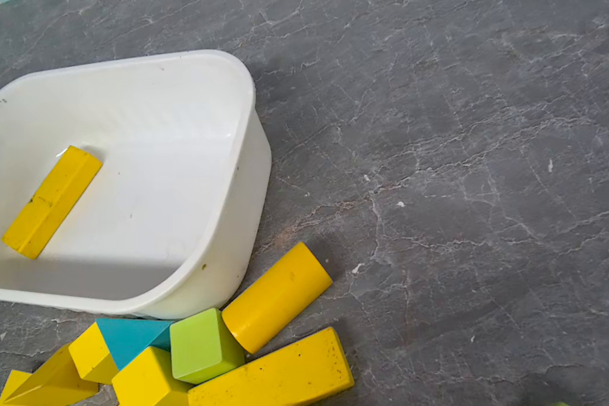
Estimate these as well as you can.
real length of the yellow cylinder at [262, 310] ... 6.0 cm.
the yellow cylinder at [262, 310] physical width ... 2.8 cm.
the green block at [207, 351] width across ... 3.5 cm.
